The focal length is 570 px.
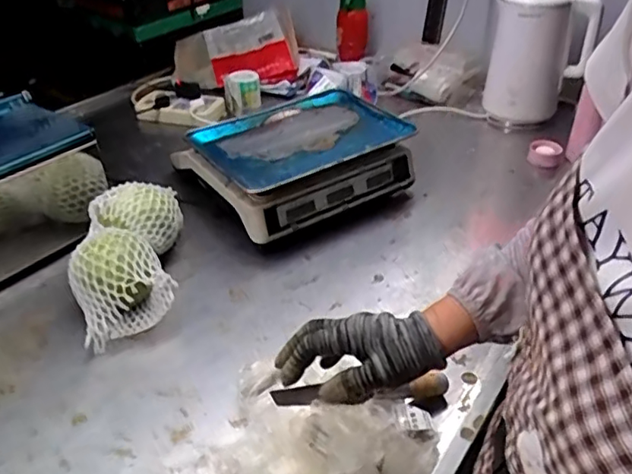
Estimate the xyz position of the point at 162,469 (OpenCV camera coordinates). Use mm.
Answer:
(-154, 232, 569)

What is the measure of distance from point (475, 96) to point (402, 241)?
53.6 cm

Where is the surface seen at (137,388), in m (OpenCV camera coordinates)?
(-0.204, 0.173, 0.650)

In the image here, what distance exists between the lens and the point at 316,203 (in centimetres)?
85.9

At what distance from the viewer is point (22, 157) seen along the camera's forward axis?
0.74m

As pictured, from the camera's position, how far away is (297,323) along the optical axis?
0.75 m

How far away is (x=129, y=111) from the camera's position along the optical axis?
1426mm

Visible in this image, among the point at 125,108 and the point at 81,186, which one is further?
the point at 125,108

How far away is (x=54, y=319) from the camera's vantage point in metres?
0.75

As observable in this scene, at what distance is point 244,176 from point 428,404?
1.322 feet

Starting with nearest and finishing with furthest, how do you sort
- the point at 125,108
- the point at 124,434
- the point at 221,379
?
the point at 124,434 → the point at 221,379 → the point at 125,108

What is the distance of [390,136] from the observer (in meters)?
0.91

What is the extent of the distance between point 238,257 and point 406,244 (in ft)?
0.83

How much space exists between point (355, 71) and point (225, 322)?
74.9 centimetres

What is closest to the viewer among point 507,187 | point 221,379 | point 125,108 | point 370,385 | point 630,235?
point 630,235

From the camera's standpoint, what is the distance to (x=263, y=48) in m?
1.39

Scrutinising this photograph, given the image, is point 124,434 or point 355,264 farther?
point 355,264

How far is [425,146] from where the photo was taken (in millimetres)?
1222

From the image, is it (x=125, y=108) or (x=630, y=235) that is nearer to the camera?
(x=630, y=235)

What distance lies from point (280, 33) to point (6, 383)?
1.02 metres

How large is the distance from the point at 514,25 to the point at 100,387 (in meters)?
0.94

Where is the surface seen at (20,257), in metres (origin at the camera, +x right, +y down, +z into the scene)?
(-0.466, 0.033, 0.898)

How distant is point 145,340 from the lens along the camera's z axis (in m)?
0.71
